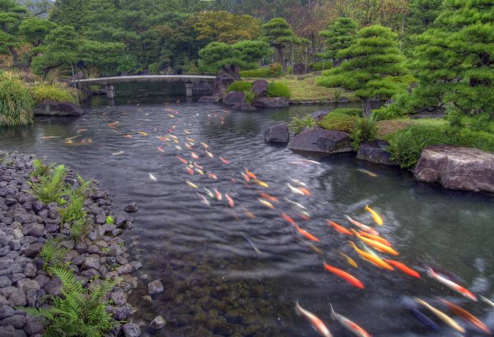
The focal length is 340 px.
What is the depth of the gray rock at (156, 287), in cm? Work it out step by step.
Edge pixels: (147, 287), (163, 287)
Real span ~ 28.5 cm
Span in the image = 163 - 147 = 16 px
Depth = focal length * real span / span in the image = 340 * 28.5 / 16 = 605.6 cm
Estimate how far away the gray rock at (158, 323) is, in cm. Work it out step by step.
Edge pixels: (163, 317), (152, 328)
Real span ~ 23.5 cm
Span in the image = sqrt((163 - 152)**2 + (328 - 317)**2) = 16 px
Depth = focal length * real span / span in the image = 340 * 23.5 / 16 = 499.4 cm
